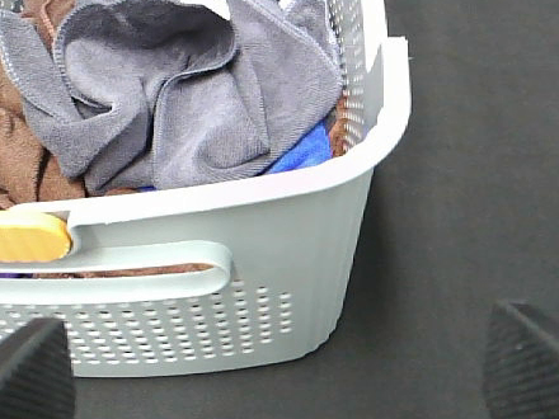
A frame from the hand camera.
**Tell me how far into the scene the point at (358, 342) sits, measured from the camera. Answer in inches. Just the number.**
14.9

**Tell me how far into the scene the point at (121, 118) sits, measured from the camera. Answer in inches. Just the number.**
13.3

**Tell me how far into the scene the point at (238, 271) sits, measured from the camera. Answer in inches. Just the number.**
10.1

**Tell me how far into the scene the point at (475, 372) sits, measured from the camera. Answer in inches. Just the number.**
14.5

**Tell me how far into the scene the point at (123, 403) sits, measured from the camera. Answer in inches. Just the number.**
14.2

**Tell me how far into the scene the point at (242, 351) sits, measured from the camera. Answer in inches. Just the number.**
13.3

